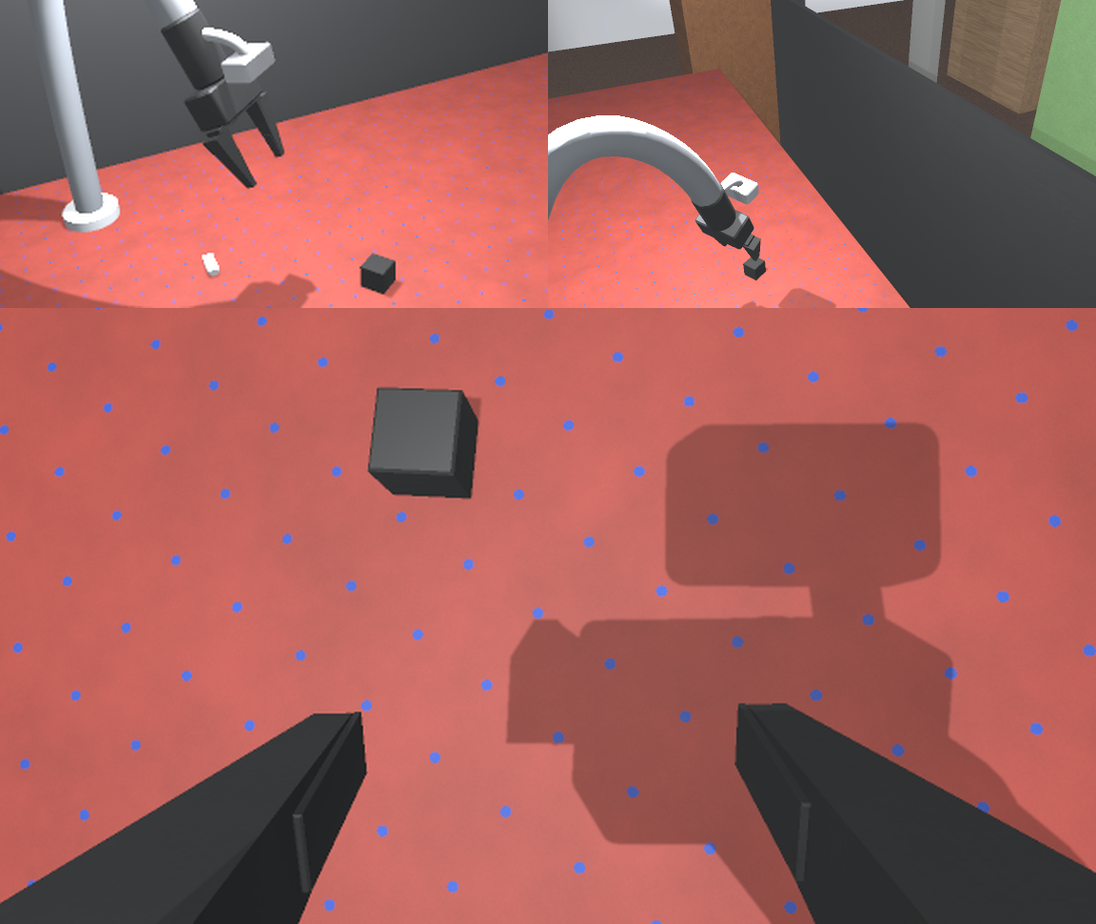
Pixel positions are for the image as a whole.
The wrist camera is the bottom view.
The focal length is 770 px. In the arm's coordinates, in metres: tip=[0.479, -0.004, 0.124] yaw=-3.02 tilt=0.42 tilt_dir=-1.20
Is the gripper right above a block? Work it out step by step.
Block: pixel (423, 442)
Going straight down, the gripper lands at: (600, 726)
Offset right in the picture ≈ -0.061 m
Offset up in the picture ≈ 0.108 m
Picture right, in the arm's axes = (cos(yaw), sin(yaw)) = (cos(-3.02), sin(-3.02)) = (-0.993, -0.121)
Picture up, in the arm's axes = (-sin(yaw), cos(yaw)) = (0.121, -0.993)
Move = offset right * picture right + offset up * picture up = -0.061 * (-0.993, -0.121) + 0.108 * (0.121, -0.993) = (0.074, -0.100) m
New position = tip + move = (0.479, -0.004) + (0.074, -0.100) = (0.553, -0.104) m
Distance to move = sqrt(0.074^2 + (-0.100)^2) = 0.124 m
Lined up (within 0.02 m)? 0.124 >= 0.02, so no
